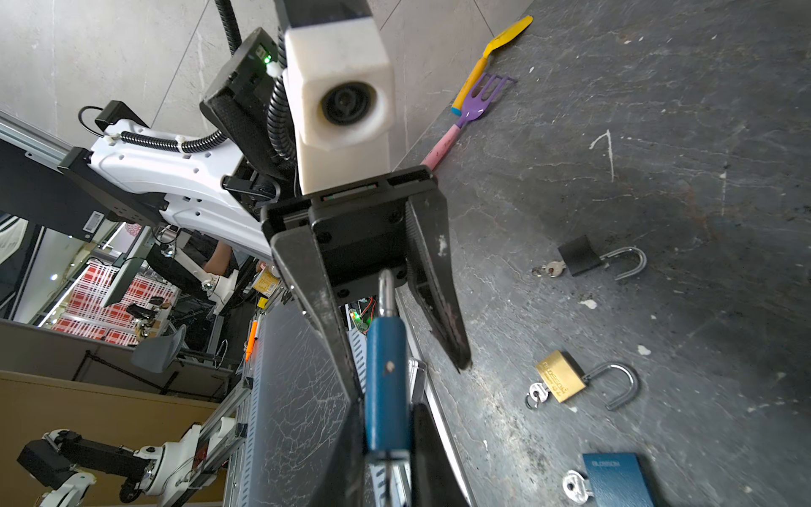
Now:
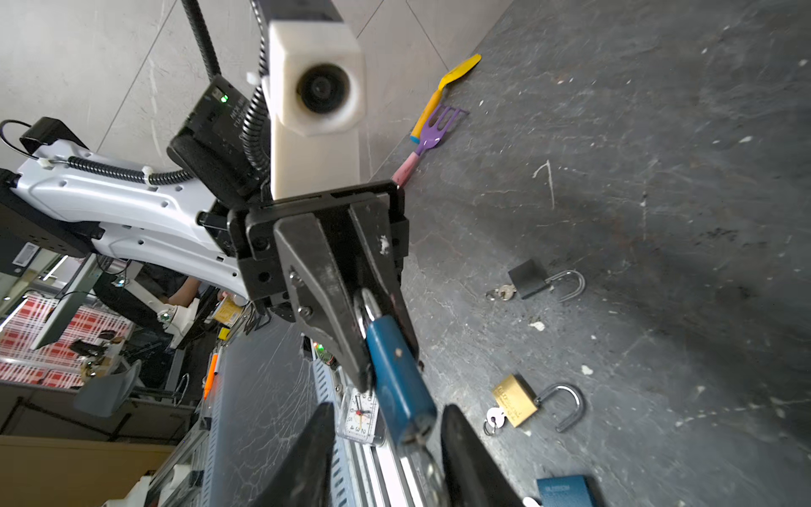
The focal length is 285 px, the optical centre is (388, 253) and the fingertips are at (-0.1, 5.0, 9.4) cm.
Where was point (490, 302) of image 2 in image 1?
[536, 279]
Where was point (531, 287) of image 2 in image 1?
[583, 265]
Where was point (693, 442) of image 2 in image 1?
[767, 428]
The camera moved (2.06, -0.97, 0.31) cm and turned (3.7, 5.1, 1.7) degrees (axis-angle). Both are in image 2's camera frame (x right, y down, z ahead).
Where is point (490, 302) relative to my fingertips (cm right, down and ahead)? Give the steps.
Same point in image 1: (536, 279)
Lens distortion: small
With the camera's turn undone = (536, 279) rotated by (-3.7, -5.1, -1.7) degrees = (507, 292)
Parallax in x = 507 - 490 = 17 px
Pixels from centre = 507 - 388 = 119 px
Depth = (focal length · move right - pixels from centre · move ahead) / parallax = (285 · 2.06 - 119 · 0.31) / 17 = (587.1 - 36.89) / 17 = 550.21 / 17 = 32.4 cm
Right of the camera ≈ 11.7 cm
Down from the camera ≈ 5.3 cm
Offset = (right, down, depth) - fingertips = (11.7, 5.3, 32.4) - (-0.1, 5.0, 9.4) = (11.8, 0.3, 23.0) cm
Between the fingers? no
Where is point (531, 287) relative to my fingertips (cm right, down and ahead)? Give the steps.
Same point in image 1: (583, 265)
Lens distortion: small
With the camera's turn undone = (583, 265) rotated by (-3.7, -5.1, -1.7) degrees = (549, 277)
Parallax in x = 549 - 531 = 18 px
Pixels from centre = 549 - 388 = 161 px
Depth = (focal length · move right - pixels from centre · move ahead) / parallax = (285 · 2.06 - 161 · 0.31) / 18 = (587.1 - 49.91) / 18 = 537.19 / 18 = 29.8 cm
Right of the camera ≈ 15.1 cm
Down from the camera ≈ 3.4 cm
Offset = (right, down, depth) - fingertips = (15.1, 3.4, 29.8) - (-0.1, 5.0, 9.4) = (15.2, -1.6, 20.4) cm
Between the fingers? no
